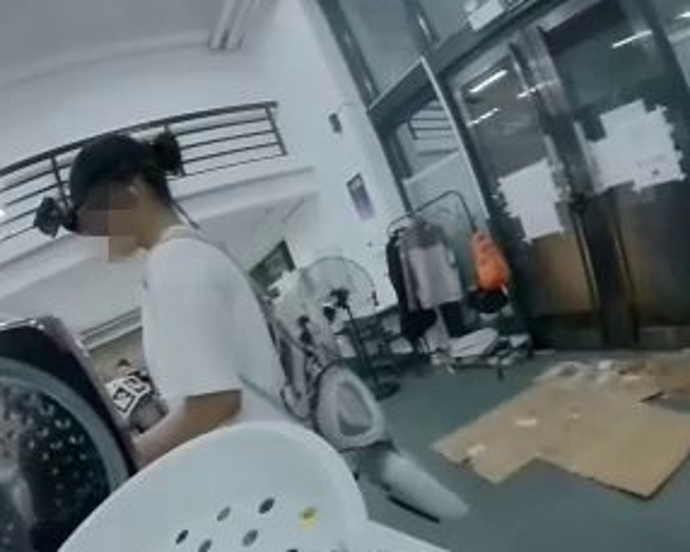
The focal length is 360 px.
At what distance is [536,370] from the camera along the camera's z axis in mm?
2545

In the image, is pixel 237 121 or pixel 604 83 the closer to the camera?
pixel 604 83

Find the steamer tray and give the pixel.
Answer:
(206, 519)

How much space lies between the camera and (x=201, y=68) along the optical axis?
4.39 metres

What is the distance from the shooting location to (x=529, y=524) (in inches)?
43.87

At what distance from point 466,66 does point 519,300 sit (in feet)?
6.51

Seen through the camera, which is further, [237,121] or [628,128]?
[237,121]

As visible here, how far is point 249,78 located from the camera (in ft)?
15.25

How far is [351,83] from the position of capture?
3829mm

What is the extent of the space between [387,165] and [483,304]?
1812mm

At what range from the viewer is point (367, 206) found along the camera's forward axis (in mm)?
3853

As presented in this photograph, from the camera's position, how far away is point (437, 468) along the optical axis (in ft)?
5.82

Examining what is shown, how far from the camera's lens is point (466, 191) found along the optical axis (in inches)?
125.83

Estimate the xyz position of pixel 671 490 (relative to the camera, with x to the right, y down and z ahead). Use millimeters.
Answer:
(1282, 742, 923)

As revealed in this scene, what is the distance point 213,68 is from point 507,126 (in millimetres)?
3666

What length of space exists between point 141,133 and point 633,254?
4732 millimetres

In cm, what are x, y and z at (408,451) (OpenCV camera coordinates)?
(40.8, 110.5, 208.7)

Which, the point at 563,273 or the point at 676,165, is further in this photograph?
the point at 563,273
